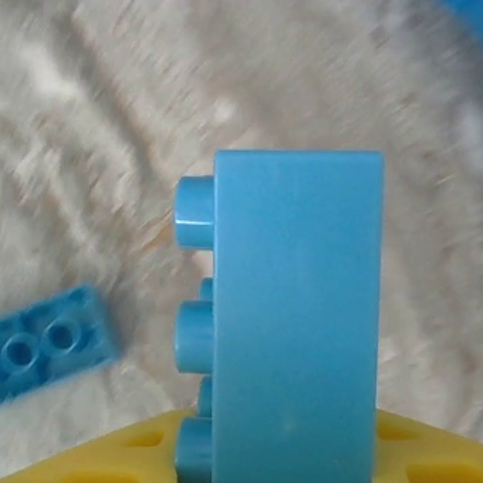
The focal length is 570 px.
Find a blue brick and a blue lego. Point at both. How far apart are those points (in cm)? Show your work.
Blue brick: at (56, 337), depth ~ 21.4 cm
Blue lego: at (289, 221), depth ~ 7.0 cm
Offset in the image plane ~ 9.3 cm
Depth offset = 21.4 - 7.0 = 14.4 cm
Total distance = sqrt(offset in the image plane**2 + depth offset**2) = sqrt(9.3**2 + 14.4**2) = 17.1 cm
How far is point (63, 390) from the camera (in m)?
0.229
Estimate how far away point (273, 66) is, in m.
0.262
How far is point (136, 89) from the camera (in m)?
0.257
